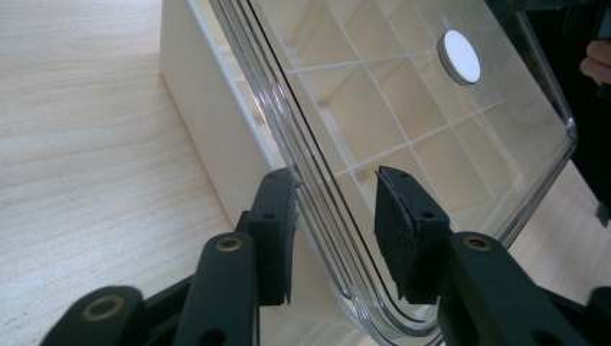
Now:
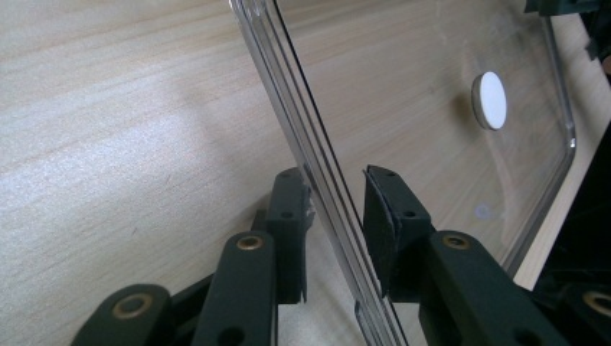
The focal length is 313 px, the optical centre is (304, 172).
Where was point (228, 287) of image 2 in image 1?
on the gripper
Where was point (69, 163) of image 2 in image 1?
out of view
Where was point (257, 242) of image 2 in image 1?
on the gripper
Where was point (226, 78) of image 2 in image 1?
out of view
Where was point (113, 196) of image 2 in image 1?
out of view
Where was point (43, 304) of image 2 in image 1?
out of view
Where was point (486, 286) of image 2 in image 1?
on the gripper
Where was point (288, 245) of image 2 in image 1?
on the gripper
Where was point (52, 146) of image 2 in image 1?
out of view
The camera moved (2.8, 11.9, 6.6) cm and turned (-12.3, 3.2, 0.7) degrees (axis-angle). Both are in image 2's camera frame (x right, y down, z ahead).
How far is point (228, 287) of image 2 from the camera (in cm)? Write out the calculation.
In image 1: it moves with the camera, so can't triangulate
Depth ~ 5.6 cm
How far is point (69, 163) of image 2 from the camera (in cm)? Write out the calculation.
In image 1: out of view, so can't triangulate
Depth ~ 8.9 cm
